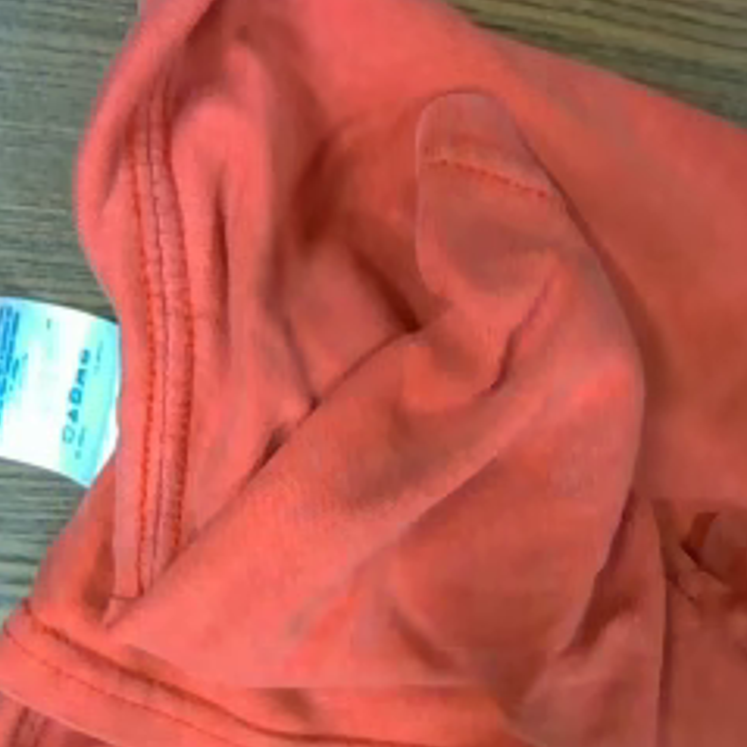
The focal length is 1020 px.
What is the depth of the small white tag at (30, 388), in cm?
20.5
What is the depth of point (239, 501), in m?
0.182
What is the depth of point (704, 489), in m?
0.220
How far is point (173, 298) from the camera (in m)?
0.173
